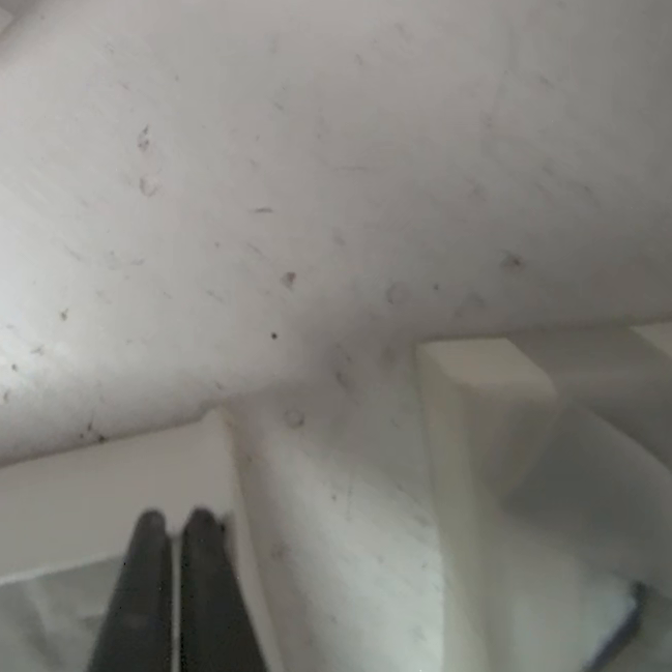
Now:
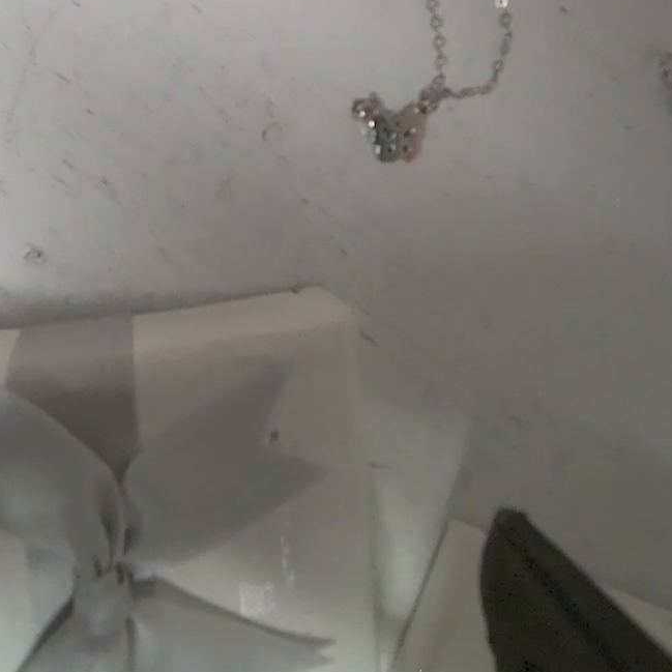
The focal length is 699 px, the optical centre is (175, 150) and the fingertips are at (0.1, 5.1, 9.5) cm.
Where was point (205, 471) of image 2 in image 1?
out of view
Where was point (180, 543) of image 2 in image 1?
out of view
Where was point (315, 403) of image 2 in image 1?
out of view
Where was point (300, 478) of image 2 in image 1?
out of view
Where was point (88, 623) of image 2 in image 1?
[654, 649]
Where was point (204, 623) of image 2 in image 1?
out of view
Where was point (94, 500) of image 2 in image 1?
out of view
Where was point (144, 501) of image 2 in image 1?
out of view
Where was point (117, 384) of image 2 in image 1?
[670, 401]
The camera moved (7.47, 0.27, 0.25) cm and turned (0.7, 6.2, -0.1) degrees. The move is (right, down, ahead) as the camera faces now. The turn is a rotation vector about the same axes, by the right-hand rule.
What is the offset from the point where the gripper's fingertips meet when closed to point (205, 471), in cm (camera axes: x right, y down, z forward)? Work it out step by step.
Same point in image 1: out of view, so can't triangulate
Estimated depth ≈ 11.5 cm
Right of the camera ≈ 0.5 cm
Down from the camera ≈ 4.9 cm
Offset = (right, down, depth) − fingertips = (0.5, 4.9, 11.5) − (0.1, 5.1, 9.5) = (0.4, -0.2, 2.0) cm
Between the fingers? no
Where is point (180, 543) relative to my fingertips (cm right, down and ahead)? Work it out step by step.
Same point in image 1: out of view, so can't triangulate
Estimated depth ≈ 11.5 cm
Right of the camera ≈ 0.1 cm
Down from the camera ≈ 6.0 cm
Offset = (right, down, depth) − fingertips = (0.1, 6.0, 11.5) − (0.1, 5.1, 9.5) = (0.0, 0.9, 2.0) cm
Between the fingers? maybe
